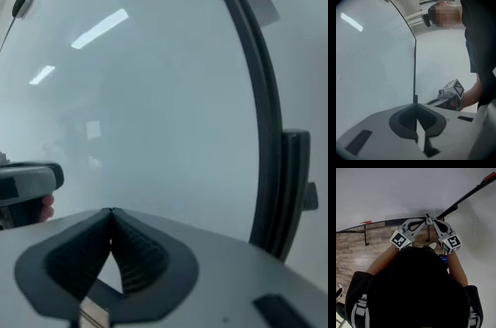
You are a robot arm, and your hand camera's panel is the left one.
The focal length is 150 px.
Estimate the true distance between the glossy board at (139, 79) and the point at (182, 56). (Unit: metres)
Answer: ~0.06 metres
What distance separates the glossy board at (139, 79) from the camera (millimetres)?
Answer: ~160 millimetres
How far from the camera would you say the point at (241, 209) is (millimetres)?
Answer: ~157 millimetres
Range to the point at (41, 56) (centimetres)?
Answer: ~22 centimetres
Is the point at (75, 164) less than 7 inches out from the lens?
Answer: Nope
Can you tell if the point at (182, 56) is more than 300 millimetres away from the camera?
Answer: Nope
